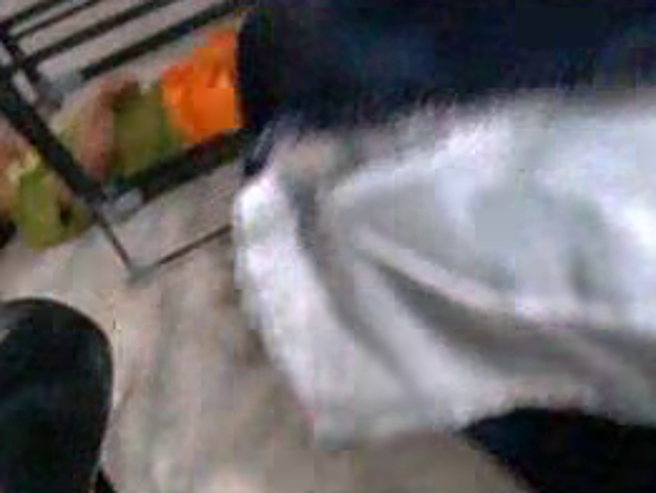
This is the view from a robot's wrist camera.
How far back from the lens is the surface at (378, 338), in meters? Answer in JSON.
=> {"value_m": 0.251}
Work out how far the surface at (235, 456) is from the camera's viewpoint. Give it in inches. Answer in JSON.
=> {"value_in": 36.4}
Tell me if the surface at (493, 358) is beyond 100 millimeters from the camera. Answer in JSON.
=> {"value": true}
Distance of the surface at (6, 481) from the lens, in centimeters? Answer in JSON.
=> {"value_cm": 7.5}
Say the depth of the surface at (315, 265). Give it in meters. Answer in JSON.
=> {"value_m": 0.256}
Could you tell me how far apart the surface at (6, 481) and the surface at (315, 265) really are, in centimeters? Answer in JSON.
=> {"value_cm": 18.3}
